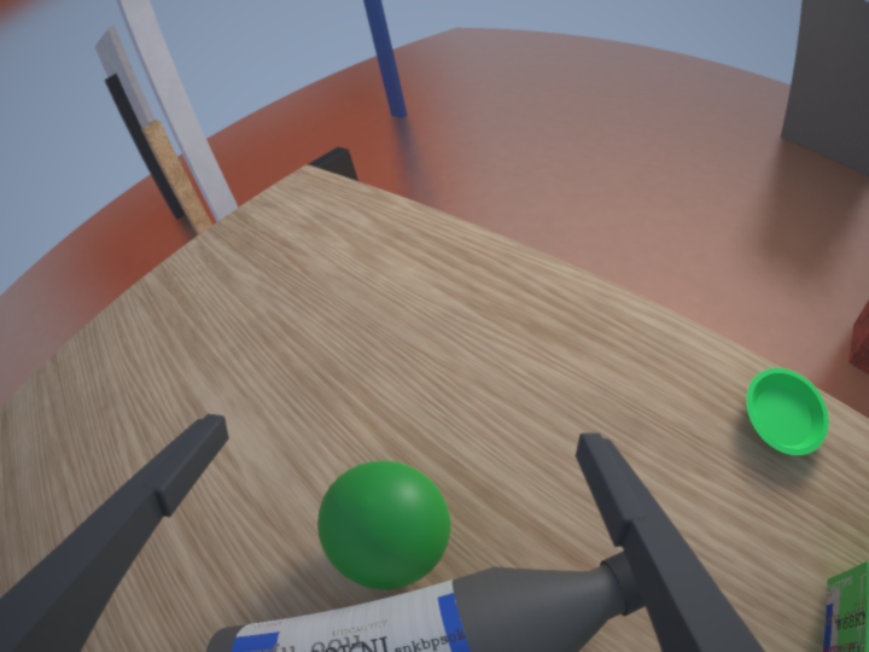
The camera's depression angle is 47 degrees.
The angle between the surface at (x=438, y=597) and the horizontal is 46 degrees.
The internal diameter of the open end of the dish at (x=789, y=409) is 2.3 inches.
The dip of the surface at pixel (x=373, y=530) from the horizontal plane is 23 degrees.
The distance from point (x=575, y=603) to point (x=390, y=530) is 3.3 inches.
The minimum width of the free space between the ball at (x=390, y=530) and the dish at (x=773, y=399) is 7.6 inches.
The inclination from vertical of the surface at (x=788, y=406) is 90 degrees.
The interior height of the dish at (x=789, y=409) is 0.3 inches.
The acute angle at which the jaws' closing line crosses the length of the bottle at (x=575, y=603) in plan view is 18 degrees.
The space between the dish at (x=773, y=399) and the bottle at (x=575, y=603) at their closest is 4.8 inches.
